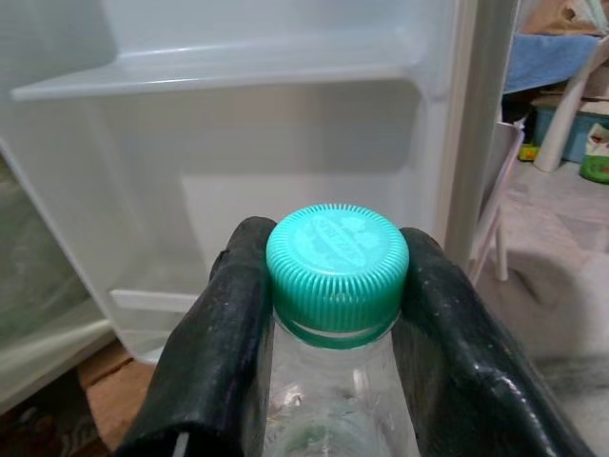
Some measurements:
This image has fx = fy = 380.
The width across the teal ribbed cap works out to 0.027 m.
